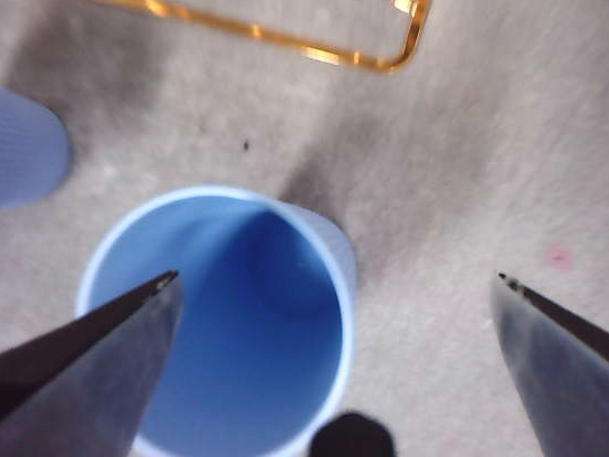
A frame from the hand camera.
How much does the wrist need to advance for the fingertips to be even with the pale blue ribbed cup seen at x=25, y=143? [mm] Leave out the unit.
121

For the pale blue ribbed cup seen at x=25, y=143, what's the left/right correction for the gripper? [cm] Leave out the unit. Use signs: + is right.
-14.8

